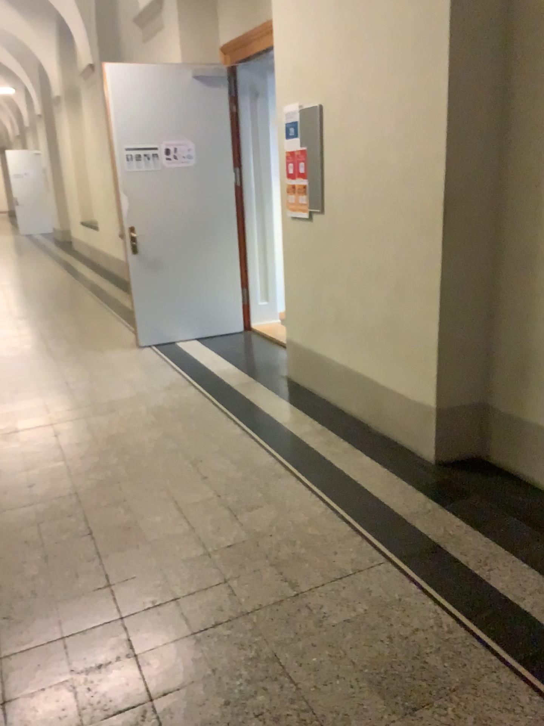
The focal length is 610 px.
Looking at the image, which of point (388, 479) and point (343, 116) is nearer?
point (388, 479)

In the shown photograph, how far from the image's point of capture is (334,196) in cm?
359

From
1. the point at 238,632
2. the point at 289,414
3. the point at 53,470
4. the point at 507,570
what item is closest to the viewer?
the point at 238,632

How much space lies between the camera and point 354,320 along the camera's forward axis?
3605mm

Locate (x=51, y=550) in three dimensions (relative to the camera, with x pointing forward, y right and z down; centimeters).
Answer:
(256, -93, 82)

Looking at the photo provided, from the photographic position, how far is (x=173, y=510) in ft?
9.18

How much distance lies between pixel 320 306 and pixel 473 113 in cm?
158

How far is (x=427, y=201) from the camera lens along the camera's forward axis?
283cm

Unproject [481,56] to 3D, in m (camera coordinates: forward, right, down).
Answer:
(2.61, 0.91, -1.28)

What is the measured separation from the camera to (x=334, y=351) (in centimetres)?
388

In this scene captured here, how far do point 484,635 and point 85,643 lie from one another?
132cm

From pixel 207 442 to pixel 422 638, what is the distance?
70.7 inches

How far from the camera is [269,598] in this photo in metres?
2.19

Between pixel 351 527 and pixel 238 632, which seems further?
pixel 351 527

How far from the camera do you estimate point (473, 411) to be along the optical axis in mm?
3102

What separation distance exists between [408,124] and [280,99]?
1.35 meters

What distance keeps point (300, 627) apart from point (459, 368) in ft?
5.00

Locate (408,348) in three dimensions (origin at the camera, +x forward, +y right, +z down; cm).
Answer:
(317, 72, -3)

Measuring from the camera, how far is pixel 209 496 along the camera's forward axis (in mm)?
2906

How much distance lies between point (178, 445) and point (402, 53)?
2327 mm

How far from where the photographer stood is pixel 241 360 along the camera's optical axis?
4.93 m

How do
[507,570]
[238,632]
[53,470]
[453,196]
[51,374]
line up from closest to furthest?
[238,632], [507,570], [453,196], [53,470], [51,374]

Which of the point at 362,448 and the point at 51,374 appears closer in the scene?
the point at 362,448
